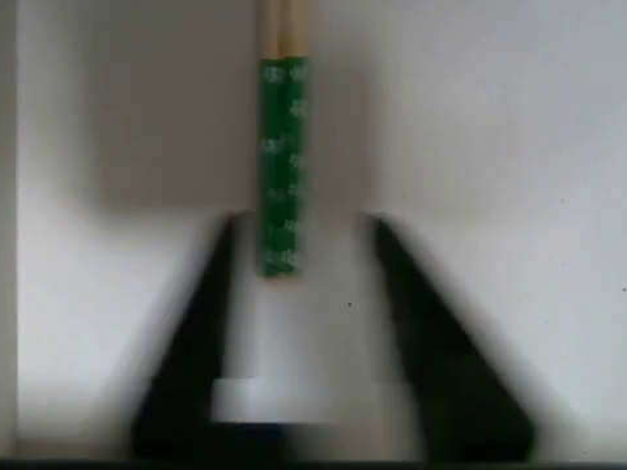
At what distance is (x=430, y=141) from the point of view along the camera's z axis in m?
0.171

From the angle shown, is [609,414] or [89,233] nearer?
[89,233]

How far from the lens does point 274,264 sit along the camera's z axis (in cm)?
15.3

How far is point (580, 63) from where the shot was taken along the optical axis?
169 millimetres

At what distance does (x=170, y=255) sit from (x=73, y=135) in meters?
0.055

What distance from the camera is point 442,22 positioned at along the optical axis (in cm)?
15.5

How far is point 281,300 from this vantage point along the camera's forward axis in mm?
172

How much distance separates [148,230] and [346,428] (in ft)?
0.404

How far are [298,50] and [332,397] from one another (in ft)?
0.471

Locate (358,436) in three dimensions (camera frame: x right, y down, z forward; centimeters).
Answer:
(2.0, 9.1, 19.2)

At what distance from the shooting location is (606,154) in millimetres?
182

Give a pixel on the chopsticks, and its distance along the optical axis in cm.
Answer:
(284, 131), 14.3 cm

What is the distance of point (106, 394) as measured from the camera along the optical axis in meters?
0.172

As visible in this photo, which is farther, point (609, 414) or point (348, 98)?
point (609, 414)

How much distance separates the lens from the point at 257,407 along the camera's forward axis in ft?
0.594

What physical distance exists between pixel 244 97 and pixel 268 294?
7.7 centimetres

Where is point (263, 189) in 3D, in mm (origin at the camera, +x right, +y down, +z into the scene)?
(-18, -16, 149)
